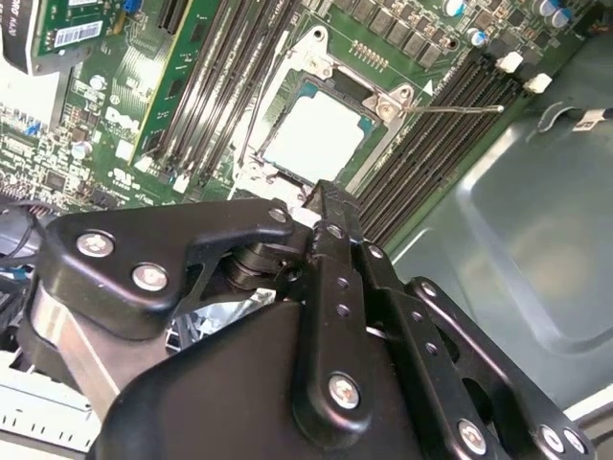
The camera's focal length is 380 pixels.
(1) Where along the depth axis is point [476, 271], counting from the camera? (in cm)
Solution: 19.4
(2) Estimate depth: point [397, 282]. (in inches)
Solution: 4.7
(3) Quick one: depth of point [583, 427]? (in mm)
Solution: 122
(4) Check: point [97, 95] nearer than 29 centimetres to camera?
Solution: Yes
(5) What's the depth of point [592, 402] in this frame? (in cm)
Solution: 11.6
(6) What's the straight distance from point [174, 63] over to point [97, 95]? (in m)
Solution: 0.067
